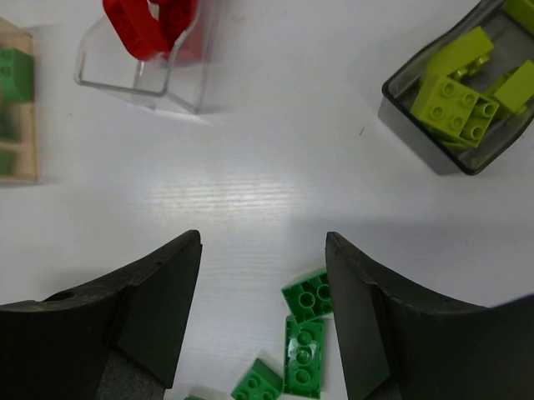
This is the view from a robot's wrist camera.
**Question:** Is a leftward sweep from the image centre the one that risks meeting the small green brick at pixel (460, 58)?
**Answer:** no

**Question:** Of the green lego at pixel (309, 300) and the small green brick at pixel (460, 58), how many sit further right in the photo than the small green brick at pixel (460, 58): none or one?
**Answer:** none

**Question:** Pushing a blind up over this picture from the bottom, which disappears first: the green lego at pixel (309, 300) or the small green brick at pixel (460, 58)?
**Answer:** the green lego

